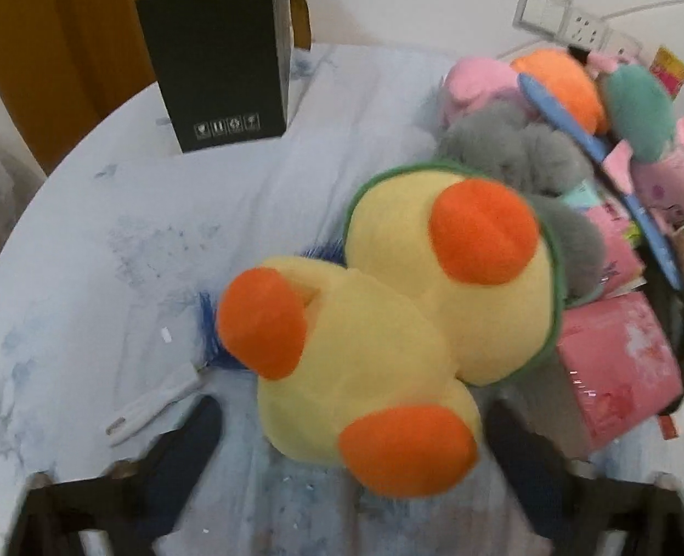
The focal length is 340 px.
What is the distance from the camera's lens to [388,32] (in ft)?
1.49

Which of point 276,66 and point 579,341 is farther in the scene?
point 276,66

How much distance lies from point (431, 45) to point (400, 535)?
639mm

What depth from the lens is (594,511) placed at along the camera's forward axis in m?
0.04

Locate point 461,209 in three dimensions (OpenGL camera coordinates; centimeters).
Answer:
(4.5, 2.6, -12.0)

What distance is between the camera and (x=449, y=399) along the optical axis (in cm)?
12.2

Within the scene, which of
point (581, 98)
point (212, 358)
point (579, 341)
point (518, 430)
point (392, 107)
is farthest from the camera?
point (392, 107)

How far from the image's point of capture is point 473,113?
0.20 metres

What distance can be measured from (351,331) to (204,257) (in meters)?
0.16

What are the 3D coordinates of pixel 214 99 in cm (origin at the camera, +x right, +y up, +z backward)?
(-11.7, 16.6, -26.4)

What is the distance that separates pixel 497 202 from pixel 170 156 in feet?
1.05

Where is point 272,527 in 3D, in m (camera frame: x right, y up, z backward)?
(-0.040, -0.137, -0.147)

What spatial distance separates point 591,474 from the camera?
56 mm

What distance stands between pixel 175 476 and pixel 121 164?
1.189 feet

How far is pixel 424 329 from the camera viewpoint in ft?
0.41

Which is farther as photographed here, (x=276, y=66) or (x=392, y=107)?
(x=392, y=107)

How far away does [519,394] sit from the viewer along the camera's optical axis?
0.19 metres

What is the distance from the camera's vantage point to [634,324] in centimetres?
16.2

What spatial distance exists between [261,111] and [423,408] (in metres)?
0.29

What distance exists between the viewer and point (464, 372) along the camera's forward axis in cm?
13.3

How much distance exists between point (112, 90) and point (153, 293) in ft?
1.70

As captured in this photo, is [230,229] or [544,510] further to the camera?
[230,229]

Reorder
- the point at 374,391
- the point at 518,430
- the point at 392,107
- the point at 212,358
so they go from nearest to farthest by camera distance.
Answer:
the point at 518,430
the point at 374,391
the point at 212,358
the point at 392,107
